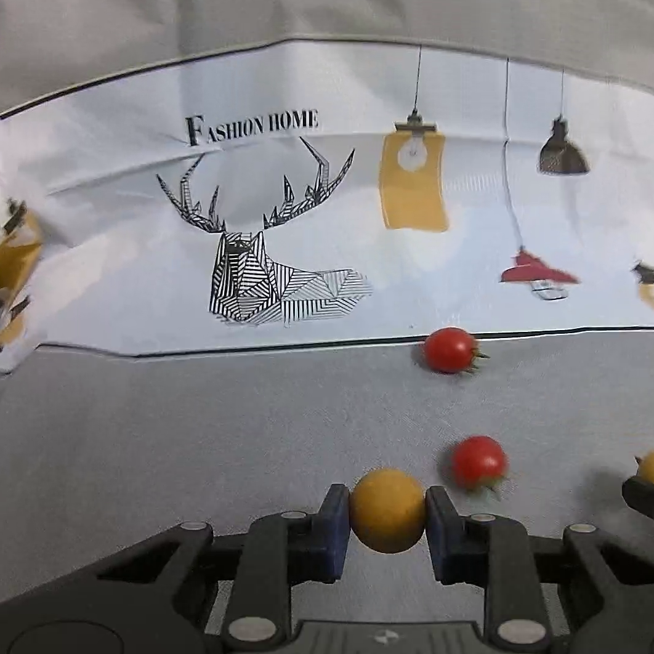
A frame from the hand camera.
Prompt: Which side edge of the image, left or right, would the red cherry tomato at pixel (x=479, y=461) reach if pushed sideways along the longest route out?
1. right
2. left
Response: 2. left

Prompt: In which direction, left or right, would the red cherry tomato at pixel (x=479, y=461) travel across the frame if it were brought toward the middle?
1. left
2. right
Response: 1. left

